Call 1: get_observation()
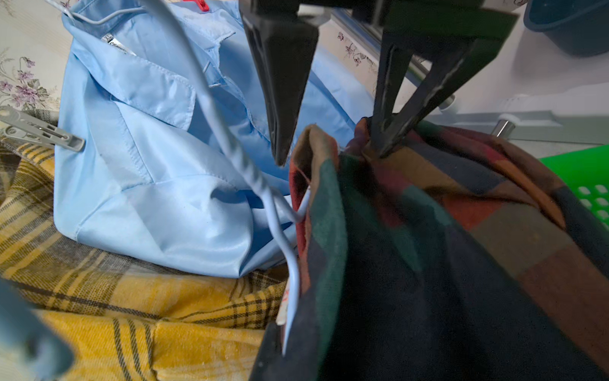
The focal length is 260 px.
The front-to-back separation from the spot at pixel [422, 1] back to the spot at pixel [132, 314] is 8.8 centimetres.
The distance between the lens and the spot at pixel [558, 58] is 33.0 centimetres.
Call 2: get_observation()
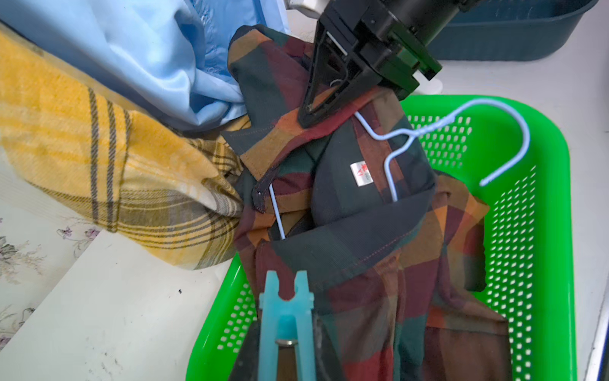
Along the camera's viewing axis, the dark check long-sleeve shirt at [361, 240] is 18.6 centimetres out.
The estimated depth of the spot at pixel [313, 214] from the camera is 21.6 centimetres.
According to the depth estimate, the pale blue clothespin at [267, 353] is 7.5 centimetres from the camera.
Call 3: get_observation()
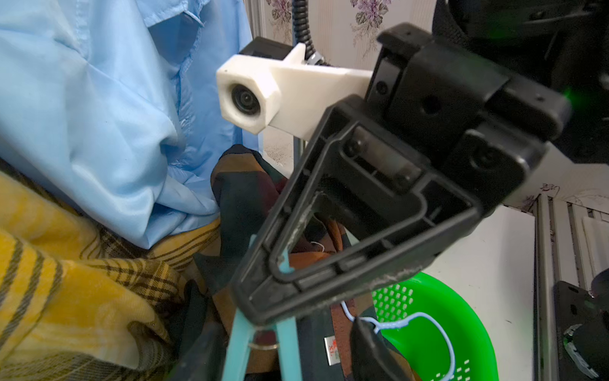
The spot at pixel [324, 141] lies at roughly 10.0 centimetres from the camera.
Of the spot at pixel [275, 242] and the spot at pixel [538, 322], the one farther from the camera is the spot at pixel [538, 322].
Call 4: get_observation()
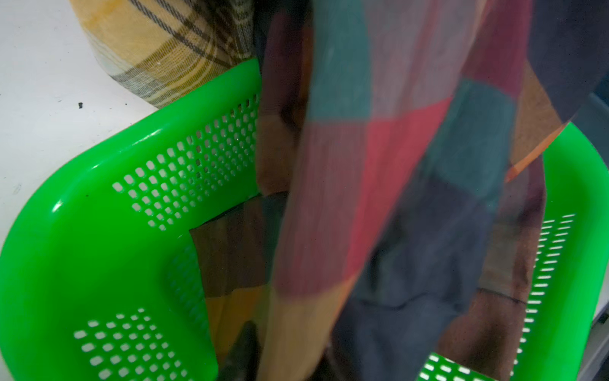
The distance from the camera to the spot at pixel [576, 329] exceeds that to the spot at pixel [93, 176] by 2.4 centimetres.
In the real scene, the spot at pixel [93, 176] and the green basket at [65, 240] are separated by 3.4 centimetres, point to point.
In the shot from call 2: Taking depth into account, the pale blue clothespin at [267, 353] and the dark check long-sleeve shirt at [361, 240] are 12.2 centimetres apart.
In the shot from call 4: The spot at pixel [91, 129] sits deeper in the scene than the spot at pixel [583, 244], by 4.3 centimetres.
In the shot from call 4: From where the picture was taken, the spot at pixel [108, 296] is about 14.9 centimetres away.
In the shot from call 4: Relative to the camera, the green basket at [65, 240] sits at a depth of 12.5 centimetres.
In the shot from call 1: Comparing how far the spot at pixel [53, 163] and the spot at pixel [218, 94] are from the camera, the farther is the spot at pixel [218, 94].
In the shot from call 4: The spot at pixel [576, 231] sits 20.0 centimetres from the camera.
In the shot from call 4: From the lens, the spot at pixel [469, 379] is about 16.1 centimetres away.
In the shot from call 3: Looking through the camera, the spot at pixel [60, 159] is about 12.6 centimetres away.
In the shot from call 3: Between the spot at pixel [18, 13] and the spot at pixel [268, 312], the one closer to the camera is the spot at pixel [268, 312].
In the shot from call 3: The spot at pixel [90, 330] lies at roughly 12.4 centimetres from the camera.
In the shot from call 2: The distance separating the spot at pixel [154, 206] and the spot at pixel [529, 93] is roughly 48.0 centimetres.
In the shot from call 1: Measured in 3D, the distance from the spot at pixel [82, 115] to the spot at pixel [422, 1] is 26.9 centimetres.
